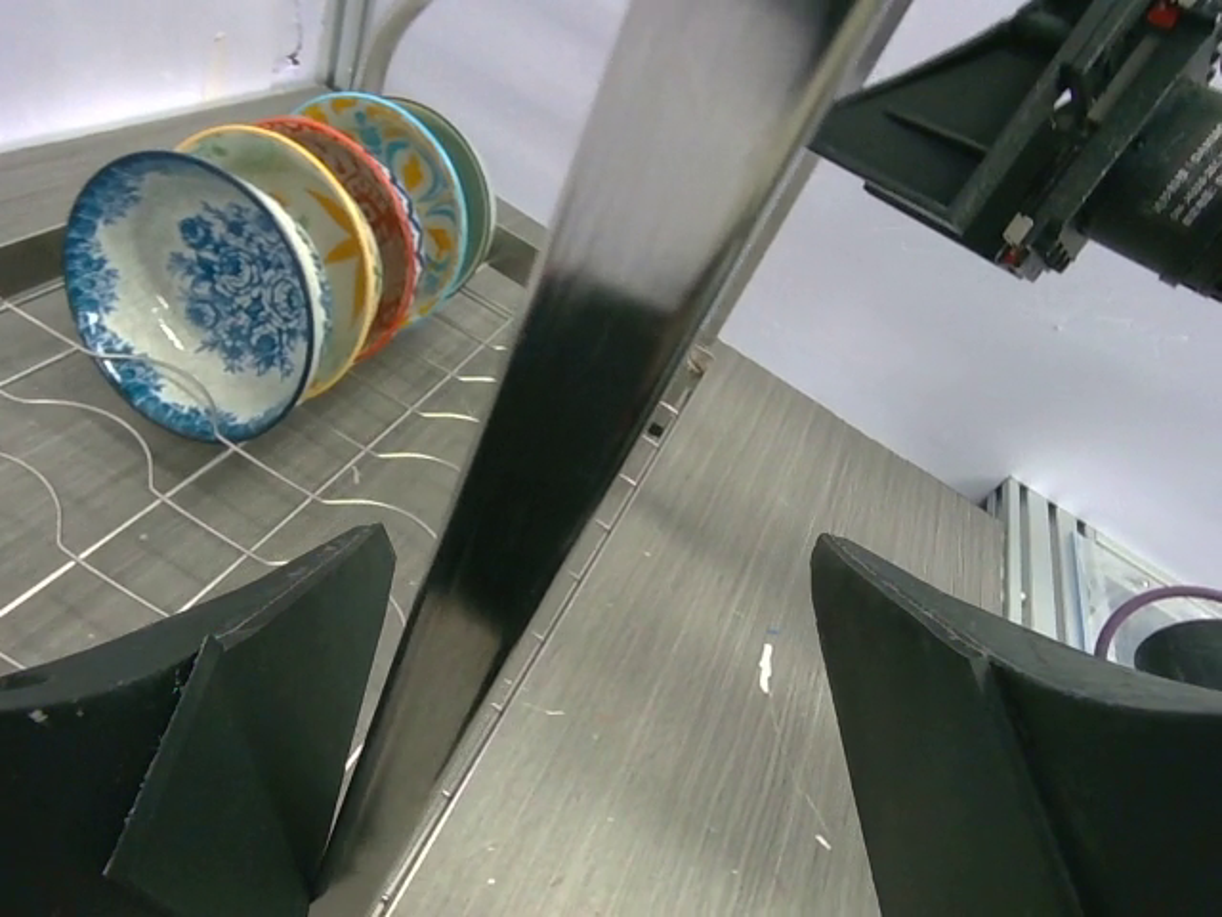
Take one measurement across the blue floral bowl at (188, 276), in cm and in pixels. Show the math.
Physical size ≈ 11.0 cm
Edge pixels: (67, 235), (313, 358)
Size in the image = √((313 − 67)² + (358 − 235)²) = 275 px
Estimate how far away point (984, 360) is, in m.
0.617
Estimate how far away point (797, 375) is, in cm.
68.8
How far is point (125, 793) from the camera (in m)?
0.067
